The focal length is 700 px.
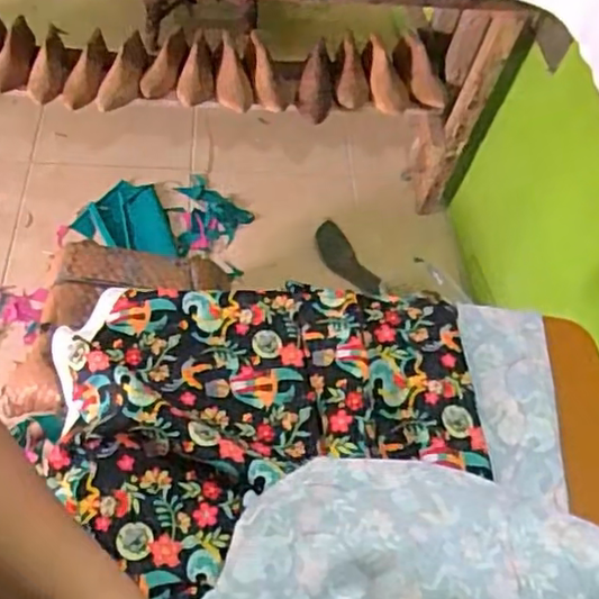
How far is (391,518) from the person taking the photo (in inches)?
19.98

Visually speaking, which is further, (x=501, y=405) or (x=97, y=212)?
(x=97, y=212)

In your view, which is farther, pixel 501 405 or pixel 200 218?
pixel 200 218

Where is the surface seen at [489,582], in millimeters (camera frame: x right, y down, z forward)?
(119, 182, 480)

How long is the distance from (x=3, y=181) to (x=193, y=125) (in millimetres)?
494

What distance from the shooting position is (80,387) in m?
0.58

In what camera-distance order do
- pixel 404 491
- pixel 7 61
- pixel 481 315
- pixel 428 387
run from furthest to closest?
1. pixel 7 61
2. pixel 481 315
3. pixel 428 387
4. pixel 404 491

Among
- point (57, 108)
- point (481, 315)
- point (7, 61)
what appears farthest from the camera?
point (57, 108)

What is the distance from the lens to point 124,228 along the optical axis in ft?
5.12

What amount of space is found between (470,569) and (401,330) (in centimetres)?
23.5

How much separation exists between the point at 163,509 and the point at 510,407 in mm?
313

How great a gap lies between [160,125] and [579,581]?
148.9cm

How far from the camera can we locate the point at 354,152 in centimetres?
173.1

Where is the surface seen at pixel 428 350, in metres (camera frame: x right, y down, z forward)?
(0.114, 0.045, 0.661)

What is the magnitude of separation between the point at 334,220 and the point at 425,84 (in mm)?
362

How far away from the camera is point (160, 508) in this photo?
542 mm

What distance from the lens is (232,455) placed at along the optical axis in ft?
1.78

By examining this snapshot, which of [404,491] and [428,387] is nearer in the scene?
[404,491]

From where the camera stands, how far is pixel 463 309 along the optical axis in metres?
0.71

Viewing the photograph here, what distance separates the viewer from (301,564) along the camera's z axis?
1.634 feet

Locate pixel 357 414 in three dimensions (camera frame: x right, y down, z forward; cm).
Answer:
(4.5, 9.2, 58.3)

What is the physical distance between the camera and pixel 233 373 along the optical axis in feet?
2.04

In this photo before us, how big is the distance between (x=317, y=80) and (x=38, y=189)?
68.2 centimetres
